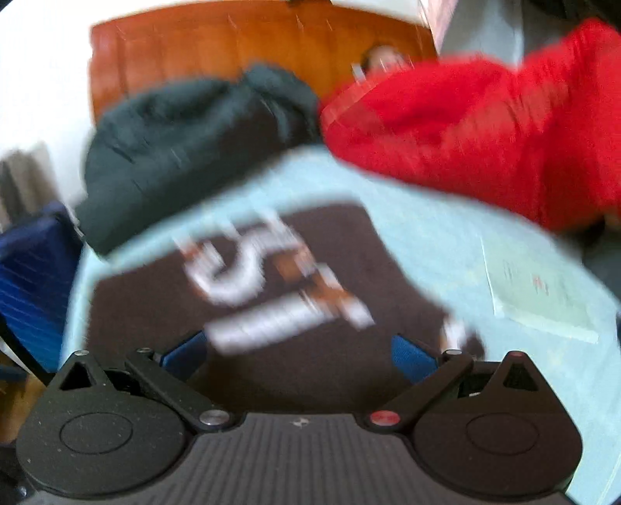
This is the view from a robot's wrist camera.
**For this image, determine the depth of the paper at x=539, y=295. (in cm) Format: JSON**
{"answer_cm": 27.9}

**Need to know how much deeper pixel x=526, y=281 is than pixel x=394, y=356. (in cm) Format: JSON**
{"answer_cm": 17.6}

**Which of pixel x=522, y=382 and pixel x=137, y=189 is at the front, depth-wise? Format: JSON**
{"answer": "pixel x=522, y=382"}

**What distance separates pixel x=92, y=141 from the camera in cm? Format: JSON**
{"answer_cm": 45.8}

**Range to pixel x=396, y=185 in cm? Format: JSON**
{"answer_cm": 49.4}

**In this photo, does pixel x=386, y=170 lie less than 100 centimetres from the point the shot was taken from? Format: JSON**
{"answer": true}

